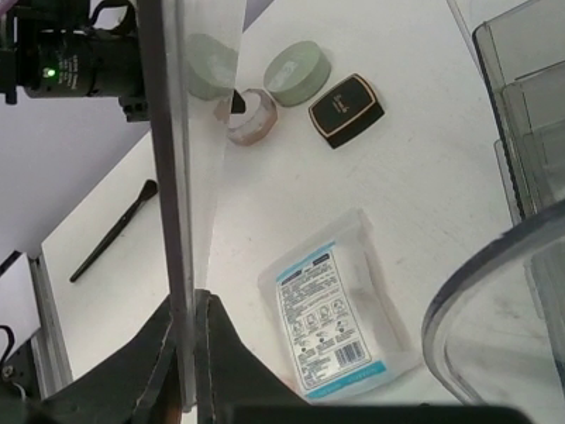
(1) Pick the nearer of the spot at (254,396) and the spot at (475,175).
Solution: the spot at (254,396)
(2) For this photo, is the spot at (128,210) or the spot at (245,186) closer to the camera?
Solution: the spot at (245,186)
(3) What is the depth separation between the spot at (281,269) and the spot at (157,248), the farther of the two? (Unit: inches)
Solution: approximately 5.1 inches
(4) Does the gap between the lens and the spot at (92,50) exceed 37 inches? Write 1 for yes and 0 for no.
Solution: 0
